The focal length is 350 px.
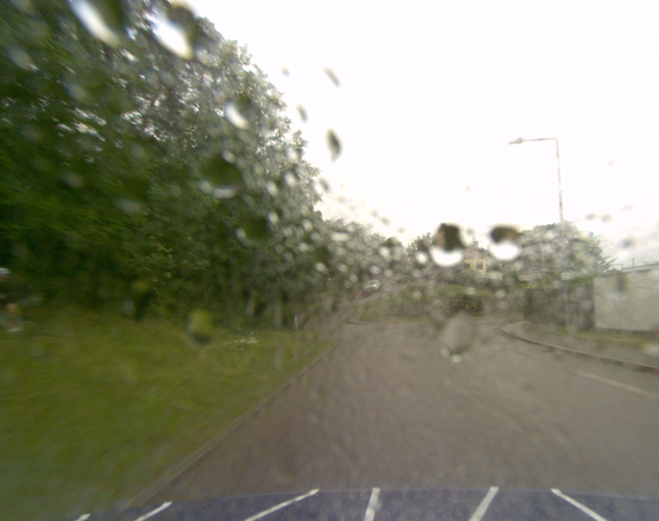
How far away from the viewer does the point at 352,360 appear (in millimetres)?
11231

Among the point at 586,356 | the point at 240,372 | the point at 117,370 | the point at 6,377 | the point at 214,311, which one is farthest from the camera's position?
the point at 214,311

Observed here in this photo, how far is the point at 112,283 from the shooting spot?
466 inches

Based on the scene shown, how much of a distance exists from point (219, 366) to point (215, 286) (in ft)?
27.1

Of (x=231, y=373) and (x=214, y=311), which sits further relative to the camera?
(x=214, y=311)

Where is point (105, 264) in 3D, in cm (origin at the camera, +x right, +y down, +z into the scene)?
(-678, 23, 1194)

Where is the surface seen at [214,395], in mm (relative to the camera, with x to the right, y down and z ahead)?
(-1924, 2302, 6011)

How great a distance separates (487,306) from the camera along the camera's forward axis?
5003 centimetres

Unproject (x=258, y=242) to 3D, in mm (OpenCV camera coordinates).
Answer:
(-3098, -728, 16867)

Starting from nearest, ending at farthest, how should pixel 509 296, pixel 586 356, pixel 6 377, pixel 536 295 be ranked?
pixel 6 377, pixel 586 356, pixel 536 295, pixel 509 296

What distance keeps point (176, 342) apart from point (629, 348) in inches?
479

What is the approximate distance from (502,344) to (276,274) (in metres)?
11.9

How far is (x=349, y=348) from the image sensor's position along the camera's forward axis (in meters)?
15.1

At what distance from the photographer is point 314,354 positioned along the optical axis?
1179cm

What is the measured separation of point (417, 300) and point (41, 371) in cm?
4048

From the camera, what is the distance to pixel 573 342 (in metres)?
11.3

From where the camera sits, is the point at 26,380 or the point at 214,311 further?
the point at 214,311

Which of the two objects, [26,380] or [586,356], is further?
[586,356]

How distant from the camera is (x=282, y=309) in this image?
20947mm

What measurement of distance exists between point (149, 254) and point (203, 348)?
493 cm

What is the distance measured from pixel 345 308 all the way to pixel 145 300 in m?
35.5

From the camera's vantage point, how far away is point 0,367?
201 inches

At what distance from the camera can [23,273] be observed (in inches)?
393
